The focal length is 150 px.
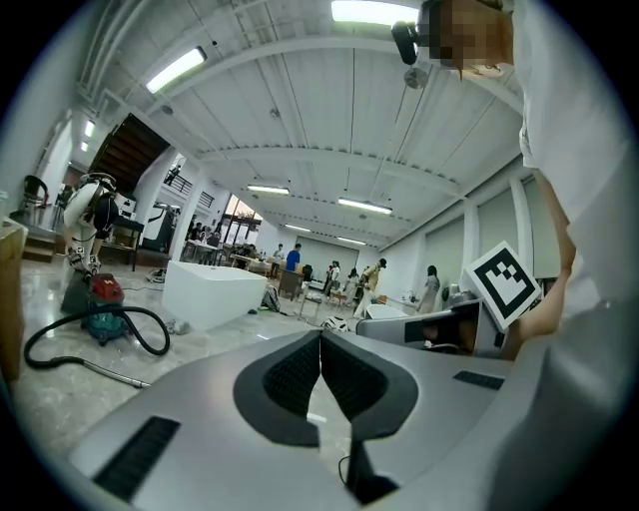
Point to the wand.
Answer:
(104, 373)

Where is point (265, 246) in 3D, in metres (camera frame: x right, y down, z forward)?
(-2.152, -0.424, 5.798)

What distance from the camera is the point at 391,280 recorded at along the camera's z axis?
15.209 ft

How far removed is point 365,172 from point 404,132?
42.55 inches

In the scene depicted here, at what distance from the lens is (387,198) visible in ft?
10.246

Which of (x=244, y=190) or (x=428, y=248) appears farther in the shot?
(x=244, y=190)

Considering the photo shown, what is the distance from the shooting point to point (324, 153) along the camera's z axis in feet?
7.397

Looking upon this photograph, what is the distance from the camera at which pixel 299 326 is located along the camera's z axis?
228.2 cm

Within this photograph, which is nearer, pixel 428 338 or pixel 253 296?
pixel 428 338

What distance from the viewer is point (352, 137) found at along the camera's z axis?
186.4 centimetres

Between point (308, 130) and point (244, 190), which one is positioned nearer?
point (308, 130)

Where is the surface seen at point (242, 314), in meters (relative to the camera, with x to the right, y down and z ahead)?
(-1.145, 0.868, 2.024)

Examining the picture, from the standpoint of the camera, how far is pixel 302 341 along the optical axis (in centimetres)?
9.4

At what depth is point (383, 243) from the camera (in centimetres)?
516.6

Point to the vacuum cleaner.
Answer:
(97, 303)

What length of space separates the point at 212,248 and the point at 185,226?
3.242ft

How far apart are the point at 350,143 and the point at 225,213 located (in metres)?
5.840

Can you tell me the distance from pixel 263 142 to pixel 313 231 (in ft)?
11.749

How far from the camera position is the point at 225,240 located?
5609 millimetres
